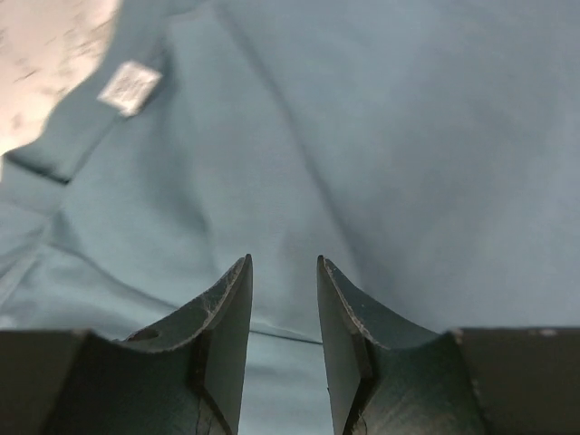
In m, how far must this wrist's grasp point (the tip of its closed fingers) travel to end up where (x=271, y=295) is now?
0.066

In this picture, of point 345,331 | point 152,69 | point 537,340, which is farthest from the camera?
point 152,69

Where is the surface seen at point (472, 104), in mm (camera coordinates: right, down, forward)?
(108, -67, 206)

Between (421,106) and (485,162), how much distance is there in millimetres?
50

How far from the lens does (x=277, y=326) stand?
211 mm

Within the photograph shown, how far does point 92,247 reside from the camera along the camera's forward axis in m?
0.208

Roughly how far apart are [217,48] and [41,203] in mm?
137

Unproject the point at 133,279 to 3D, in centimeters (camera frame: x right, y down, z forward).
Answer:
(-9.2, 3.6, 20.9)

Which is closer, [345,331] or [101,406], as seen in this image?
[101,406]

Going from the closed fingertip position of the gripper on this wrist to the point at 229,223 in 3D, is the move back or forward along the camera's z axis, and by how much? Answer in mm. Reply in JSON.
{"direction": "forward", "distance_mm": 58}

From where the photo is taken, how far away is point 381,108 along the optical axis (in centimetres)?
20.5

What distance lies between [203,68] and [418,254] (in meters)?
0.166

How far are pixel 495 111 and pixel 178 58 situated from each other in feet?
0.612

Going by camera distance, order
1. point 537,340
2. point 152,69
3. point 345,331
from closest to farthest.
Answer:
point 537,340, point 345,331, point 152,69

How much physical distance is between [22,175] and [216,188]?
11.3 centimetres

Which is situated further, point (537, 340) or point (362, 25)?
point (362, 25)

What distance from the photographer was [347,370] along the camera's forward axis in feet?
0.255

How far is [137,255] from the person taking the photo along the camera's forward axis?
0.208 metres

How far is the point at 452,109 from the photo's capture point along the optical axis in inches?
8.11

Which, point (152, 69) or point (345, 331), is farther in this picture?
point (152, 69)

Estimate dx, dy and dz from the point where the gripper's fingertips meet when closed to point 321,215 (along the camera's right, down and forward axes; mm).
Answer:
(21, -23, 59)

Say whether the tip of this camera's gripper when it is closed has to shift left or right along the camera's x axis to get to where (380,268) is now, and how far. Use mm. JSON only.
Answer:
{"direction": "right", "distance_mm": 57}

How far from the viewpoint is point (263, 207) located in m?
0.207

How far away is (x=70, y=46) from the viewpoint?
201 millimetres

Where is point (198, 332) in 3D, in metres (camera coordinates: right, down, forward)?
(-0.020, 0.025, 0.077)

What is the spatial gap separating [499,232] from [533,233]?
0.021 m

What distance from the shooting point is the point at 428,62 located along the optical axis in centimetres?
20.4
